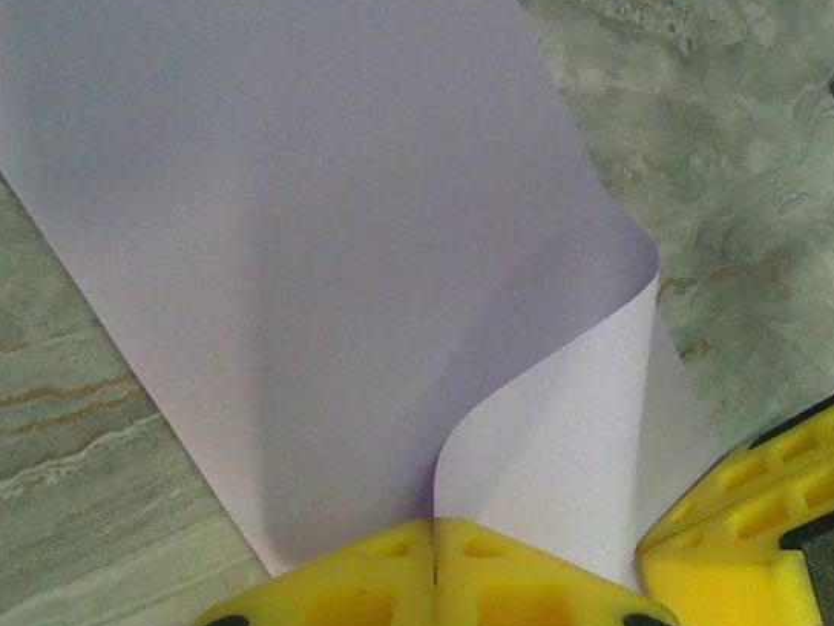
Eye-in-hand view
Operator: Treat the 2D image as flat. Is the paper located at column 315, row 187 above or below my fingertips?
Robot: Above.
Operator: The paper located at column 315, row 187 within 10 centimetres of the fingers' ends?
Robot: Yes.
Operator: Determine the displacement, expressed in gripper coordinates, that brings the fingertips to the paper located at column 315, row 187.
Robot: Left 1.9 centimetres, up 5.0 centimetres, forward 3.0 centimetres.
